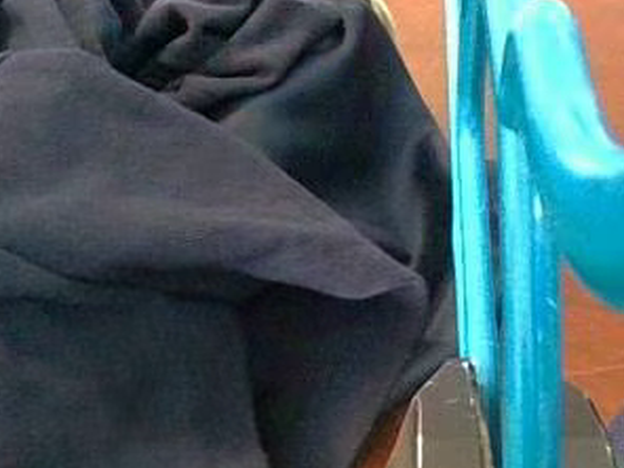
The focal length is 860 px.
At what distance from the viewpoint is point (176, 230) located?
25.2 cm

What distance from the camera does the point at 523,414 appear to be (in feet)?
0.208

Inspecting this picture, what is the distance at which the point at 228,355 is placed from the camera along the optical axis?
258 millimetres

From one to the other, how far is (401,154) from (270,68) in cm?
5.6

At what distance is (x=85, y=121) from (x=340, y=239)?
3.24 inches

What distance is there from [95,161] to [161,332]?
5.4 cm

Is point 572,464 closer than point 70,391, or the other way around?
point 572,464

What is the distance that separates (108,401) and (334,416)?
0.066 meters

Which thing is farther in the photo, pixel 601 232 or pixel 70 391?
pixel 70 391

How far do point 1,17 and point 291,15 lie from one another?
10.3cm

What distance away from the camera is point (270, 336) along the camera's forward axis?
268mm

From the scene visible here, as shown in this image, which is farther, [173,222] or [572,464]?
[173,222]

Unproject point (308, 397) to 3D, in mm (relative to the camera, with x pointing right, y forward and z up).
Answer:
(-1, 266, -51)

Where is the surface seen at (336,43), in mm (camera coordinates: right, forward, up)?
(10, 333, 73)

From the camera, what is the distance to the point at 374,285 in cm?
26.0

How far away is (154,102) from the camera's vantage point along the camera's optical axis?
0.274m

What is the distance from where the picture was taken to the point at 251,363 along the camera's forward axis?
0.874 ft

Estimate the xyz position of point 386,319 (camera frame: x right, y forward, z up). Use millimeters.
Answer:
(23, 267, -27)

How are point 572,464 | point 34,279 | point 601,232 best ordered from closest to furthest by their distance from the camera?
point 601,232 < point 572,464 < point 34,279

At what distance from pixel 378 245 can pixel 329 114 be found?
55 mm

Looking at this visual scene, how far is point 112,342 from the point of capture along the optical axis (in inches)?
9.83

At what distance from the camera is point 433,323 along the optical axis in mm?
280

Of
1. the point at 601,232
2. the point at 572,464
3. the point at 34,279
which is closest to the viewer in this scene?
the point at 601,232
